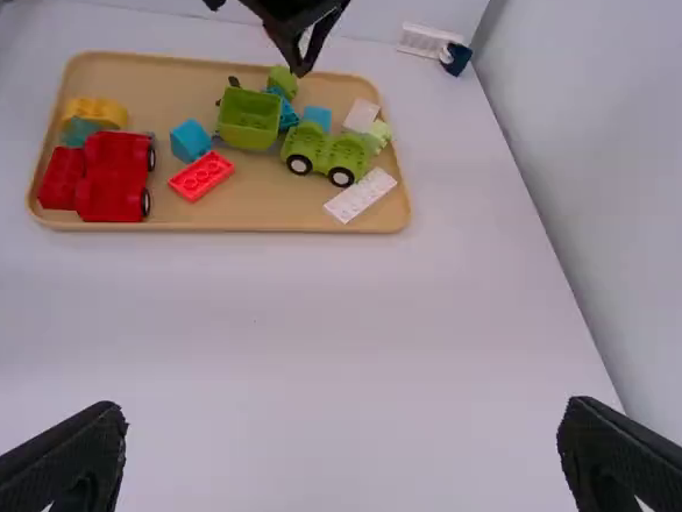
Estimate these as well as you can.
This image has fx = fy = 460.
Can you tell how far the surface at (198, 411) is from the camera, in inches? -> About 13.9in.
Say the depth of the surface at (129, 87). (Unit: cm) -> About 53.9cm.
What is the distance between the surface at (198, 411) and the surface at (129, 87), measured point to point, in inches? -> About 15.6in.
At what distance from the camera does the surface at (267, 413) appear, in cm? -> About 36.3cm.
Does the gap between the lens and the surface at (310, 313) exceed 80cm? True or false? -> False.
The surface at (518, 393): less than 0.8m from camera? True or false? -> True.
